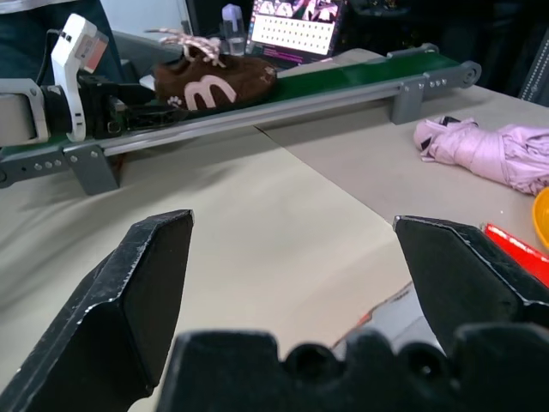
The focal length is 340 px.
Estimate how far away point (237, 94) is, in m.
0.42
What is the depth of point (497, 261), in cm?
6.6
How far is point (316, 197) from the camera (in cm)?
40.6
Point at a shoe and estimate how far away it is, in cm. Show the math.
Pixel: (214, 81)
Opposite edges: (159, 65), (273, 89)
Apparent size = √((273 - 159)² + (89 - 65)²) = 116 px
True size ≈ 14.4 cm
Depth = focal length × true size / apparent size = 340 × 14.4 / 116 = 42.2 cm
